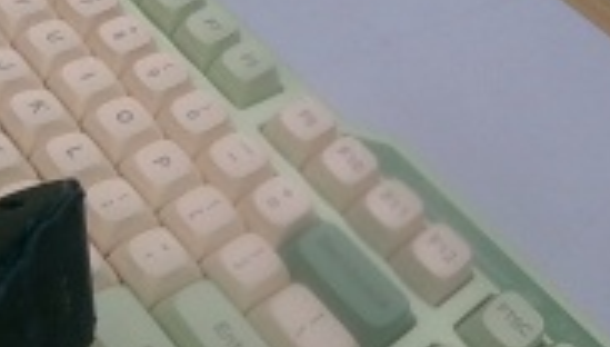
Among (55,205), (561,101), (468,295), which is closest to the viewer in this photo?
(55,205)

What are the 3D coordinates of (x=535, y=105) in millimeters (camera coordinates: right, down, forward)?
(109, -32, 344)

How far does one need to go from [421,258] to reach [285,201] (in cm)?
4.1

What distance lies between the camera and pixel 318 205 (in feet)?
0.688

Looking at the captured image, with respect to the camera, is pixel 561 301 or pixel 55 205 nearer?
pixel 55 205

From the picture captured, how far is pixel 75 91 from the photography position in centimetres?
21.0

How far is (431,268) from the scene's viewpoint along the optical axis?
197 mm

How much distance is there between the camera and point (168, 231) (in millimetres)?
186

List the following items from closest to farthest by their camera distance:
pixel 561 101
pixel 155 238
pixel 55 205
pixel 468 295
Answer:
pixel 55 205 < pixel 155 238 < pixel 468 295 < pixel 561 101

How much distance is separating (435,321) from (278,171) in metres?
0.062

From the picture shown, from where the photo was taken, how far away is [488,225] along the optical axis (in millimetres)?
227

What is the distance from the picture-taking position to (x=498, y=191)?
0.291 metres

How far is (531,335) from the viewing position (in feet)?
0.621

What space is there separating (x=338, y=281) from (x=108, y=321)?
59 millimetres

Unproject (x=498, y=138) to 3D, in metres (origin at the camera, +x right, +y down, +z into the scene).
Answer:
(0.084, -0.015, 0.316)

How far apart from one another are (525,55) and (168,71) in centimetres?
21.7

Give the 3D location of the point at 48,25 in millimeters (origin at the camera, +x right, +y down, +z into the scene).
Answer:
(-78, -45, 223)

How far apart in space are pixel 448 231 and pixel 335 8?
172 mm

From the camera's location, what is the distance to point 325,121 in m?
0.222

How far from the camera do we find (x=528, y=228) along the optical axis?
282 mm

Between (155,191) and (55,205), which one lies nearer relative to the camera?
(55,205)

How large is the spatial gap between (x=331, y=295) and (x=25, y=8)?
13.1cm

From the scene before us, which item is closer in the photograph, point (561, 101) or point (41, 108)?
point (41, 108)
